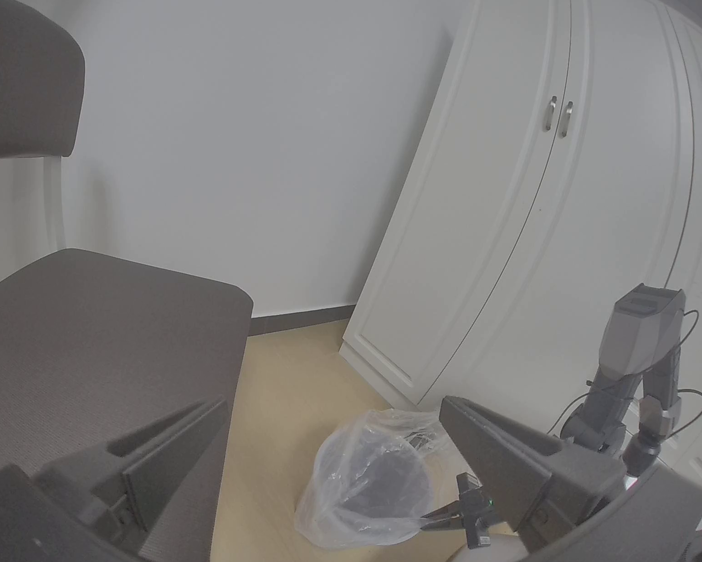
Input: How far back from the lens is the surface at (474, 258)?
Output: 24.3 in
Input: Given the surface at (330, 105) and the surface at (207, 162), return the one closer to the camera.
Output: the surface at (207, 162)
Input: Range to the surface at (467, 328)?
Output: 24.9 in
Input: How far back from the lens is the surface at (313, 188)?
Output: 30.2 in
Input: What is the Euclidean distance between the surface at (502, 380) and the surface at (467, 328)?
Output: 7.1 in
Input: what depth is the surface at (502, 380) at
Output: 22.2 in
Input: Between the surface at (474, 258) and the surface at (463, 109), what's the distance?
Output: 18.4 in
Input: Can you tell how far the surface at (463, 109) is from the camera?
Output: 23.4 in
